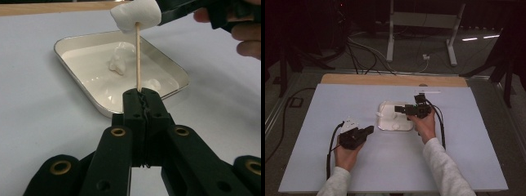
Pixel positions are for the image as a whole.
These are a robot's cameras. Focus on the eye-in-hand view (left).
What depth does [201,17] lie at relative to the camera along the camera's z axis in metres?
0.222

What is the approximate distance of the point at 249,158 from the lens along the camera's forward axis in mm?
61

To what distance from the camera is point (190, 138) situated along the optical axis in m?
0.071

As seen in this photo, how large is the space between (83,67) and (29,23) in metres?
0.141

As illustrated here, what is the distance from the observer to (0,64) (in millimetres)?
204

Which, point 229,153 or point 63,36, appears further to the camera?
point 63,36

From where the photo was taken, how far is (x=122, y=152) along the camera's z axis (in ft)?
0.203

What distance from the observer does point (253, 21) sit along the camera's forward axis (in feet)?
0.635

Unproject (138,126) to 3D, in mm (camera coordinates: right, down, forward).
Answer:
(3, 13, 81)

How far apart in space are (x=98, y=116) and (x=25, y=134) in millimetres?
70

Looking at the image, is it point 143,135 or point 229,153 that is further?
point 229,153

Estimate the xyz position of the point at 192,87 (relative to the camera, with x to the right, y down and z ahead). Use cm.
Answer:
(9.4, -1.5, 27.1)

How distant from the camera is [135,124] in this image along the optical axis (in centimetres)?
8.1

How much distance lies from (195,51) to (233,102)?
0.458 ft

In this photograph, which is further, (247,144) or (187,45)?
(187,45)

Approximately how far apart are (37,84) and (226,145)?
0.752 feet

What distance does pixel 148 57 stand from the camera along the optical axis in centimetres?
29.4

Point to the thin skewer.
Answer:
(138, 61)
